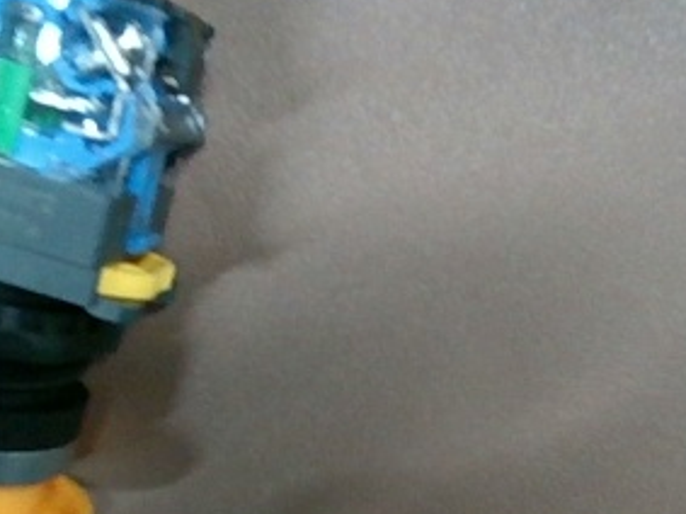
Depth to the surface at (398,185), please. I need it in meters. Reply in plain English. The z-distance from the camera to the surface at (398,185) is 0.145 meters.
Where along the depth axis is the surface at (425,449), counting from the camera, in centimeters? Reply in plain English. In this image, the depth of the surface at (425,449) is roughly 15.1 centimeters.
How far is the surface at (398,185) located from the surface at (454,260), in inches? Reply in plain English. The estimated distance from the surface at (454,260) to the surface at (398,185) is 0.6 inches.
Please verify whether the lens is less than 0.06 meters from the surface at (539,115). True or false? False
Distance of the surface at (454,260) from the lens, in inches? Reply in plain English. In camera coordinates, the surface at (454,260) has a depth of 5.7 inches.
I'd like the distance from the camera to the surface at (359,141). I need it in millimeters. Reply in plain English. From the viewpoint of this photo, the surface at (359,141) is 145 millimeters away.
